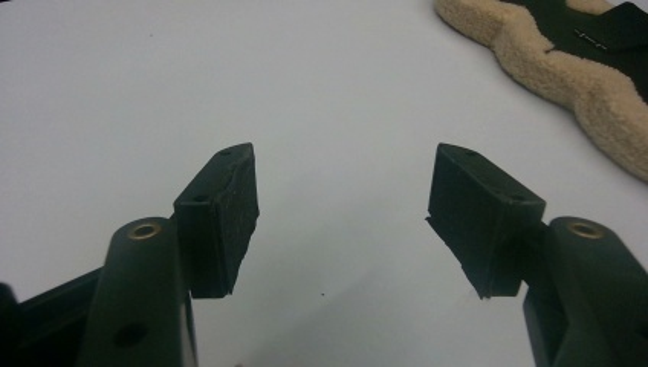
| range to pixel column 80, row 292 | 6.7 cm. |
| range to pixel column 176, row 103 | 22.3 cm. |
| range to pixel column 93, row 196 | 17.5 cm. |
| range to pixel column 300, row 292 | 15.2 cm. |
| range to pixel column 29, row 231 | 16.1 cm. |
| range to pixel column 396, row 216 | 18.0 cm. |
